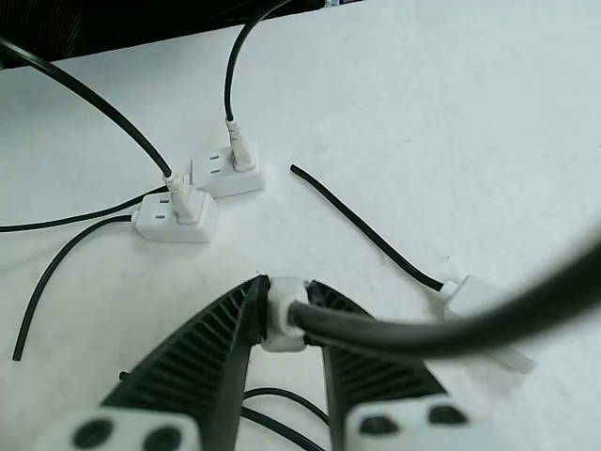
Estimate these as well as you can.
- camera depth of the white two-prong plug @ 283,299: 12.4 cm
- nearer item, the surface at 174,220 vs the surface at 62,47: The surface at 174,220
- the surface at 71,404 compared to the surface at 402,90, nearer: The surface at 71,404
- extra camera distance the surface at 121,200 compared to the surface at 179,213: 4.7 cm
